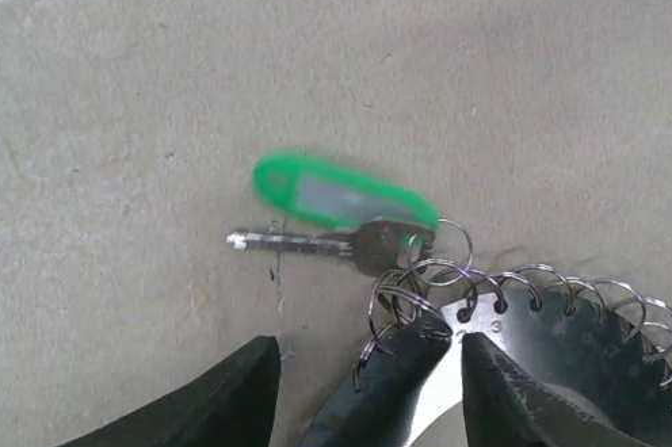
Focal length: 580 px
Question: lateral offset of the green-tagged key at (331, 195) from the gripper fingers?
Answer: The left/right gap between the gripper fingers and the green-tagged key at (331, 195) measures 11 millimetres to the left.

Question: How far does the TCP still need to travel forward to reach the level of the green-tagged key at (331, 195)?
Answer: The gripper's remaining advance to be level with the green-tagged key at (331, 195) is 35 millimetres.

